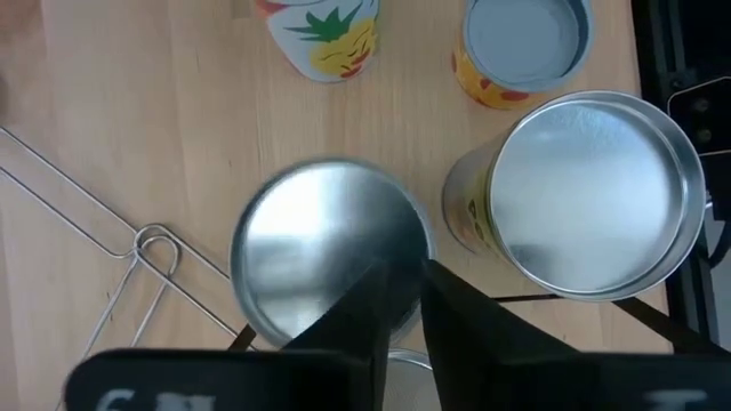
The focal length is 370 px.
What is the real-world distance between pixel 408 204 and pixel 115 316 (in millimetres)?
259

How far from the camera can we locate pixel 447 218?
0.687ft

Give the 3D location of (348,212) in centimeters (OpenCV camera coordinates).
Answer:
(-0.6, 0.1, 11.8)

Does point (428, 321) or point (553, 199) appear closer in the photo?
point (428, 321)

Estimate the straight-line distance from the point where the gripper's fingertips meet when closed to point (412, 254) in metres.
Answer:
0.009

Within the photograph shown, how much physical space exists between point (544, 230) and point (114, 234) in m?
0.284

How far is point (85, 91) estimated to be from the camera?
0.270 m

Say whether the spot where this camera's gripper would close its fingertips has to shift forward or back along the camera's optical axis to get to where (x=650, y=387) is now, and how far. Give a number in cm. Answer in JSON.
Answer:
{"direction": "back", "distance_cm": 7.4}

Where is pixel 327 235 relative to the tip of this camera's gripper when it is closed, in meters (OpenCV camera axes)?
(-0.023, -0.011, 0.008)

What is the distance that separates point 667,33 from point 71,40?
428mm

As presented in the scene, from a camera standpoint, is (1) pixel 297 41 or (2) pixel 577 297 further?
(1) pixel 297 41

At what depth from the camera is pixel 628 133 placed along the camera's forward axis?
11.7 centimetres

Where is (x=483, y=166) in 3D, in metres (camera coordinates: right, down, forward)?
(0.041, -0.015, 0.132)

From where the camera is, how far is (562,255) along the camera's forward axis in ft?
0.385

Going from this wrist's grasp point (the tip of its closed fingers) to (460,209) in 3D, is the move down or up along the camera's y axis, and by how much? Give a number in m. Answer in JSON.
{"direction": "up", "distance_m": 0.019}

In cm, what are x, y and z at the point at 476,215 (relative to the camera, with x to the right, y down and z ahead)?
(4.0, 0.2, 13.6)

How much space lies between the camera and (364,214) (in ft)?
0.385

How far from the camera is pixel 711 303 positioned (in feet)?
0.825

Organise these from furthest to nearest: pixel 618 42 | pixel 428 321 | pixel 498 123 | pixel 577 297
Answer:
1. pixel 618 42
2. pixel 498 123
3. pixel 577 297
4. pixel 428 321

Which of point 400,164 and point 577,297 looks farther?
point 400,164

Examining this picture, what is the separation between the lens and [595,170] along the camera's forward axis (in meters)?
0.117

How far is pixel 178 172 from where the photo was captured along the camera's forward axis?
10.51 inches

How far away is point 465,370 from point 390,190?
62 millimetres

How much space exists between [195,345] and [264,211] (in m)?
0.197

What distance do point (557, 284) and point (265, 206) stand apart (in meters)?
0.097

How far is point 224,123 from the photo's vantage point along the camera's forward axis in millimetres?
266

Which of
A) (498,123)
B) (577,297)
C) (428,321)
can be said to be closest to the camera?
(428,321)
